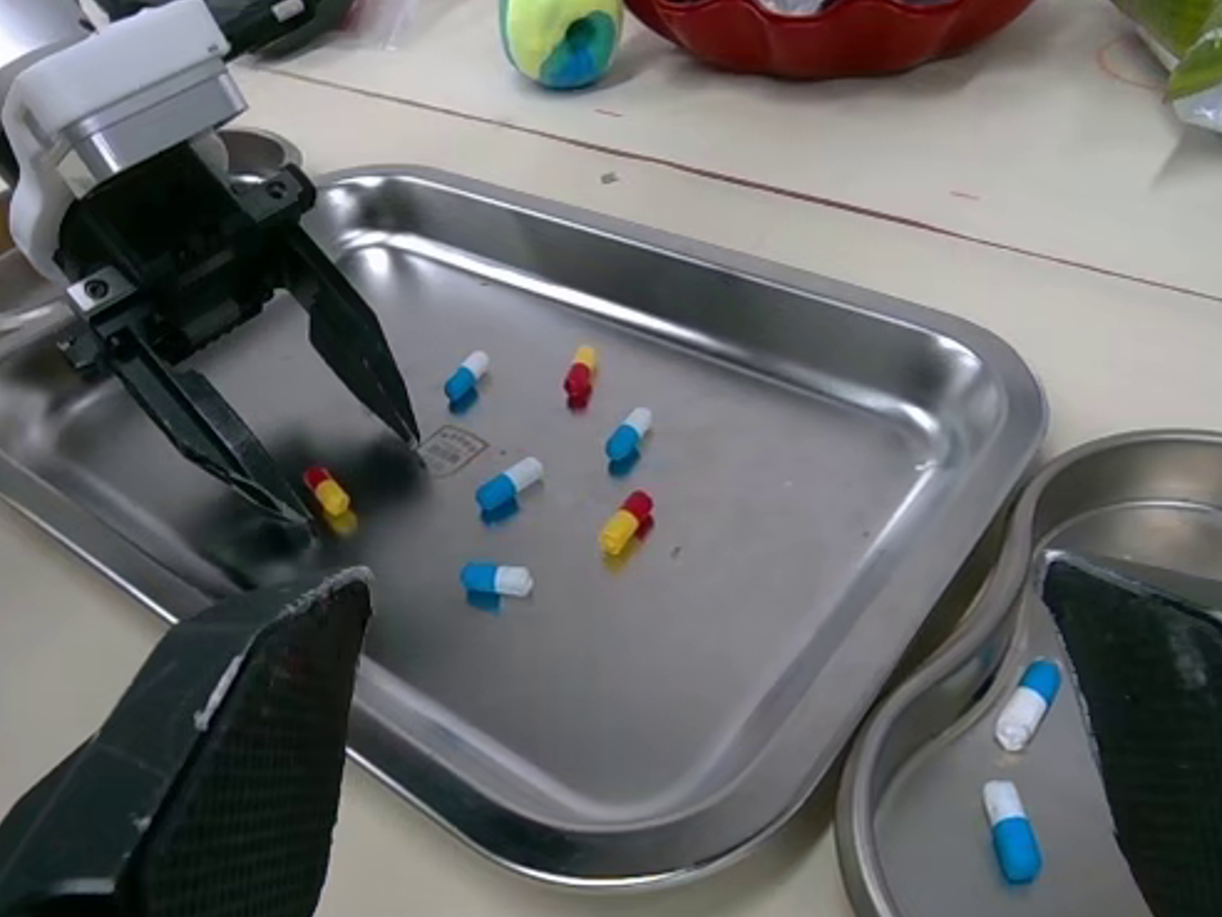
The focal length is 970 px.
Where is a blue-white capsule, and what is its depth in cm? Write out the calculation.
Location: (1017, 843)
Edge pixels: (994, 782), (1027, 881)
Apparent size = sqrt((1027 - 994)**2 + (881 - 782)**2) = 104 px
True size ~ 2.0 cm
Distance from the camera = focal length * true size / apparent size = 970 * 2.0 / 104 = 18.7 cm
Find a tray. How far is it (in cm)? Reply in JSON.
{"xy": [612, 731], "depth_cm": 22.3}
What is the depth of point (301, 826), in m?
0.08
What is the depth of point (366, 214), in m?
0.40
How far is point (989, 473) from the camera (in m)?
0.24
